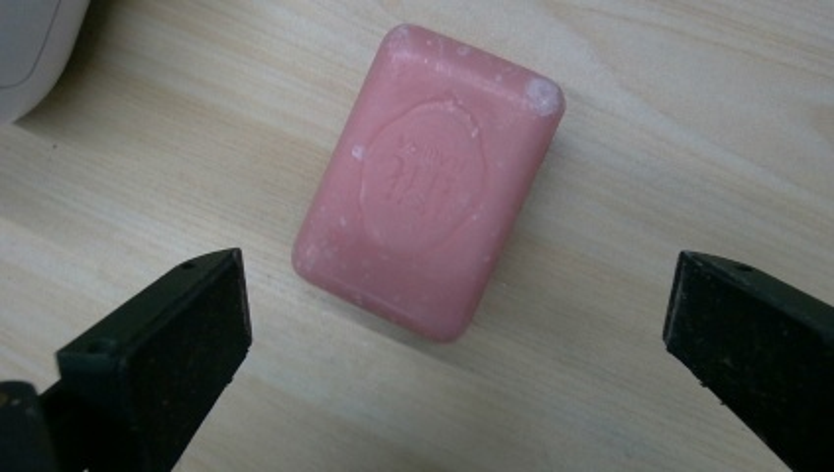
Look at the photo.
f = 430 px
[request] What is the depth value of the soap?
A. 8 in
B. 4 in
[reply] B. 4 in
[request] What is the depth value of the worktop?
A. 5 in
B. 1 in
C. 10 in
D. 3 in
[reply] A. 5 in
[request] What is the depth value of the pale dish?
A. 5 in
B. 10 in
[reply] A. 5 in
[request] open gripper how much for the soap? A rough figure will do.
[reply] 2 in
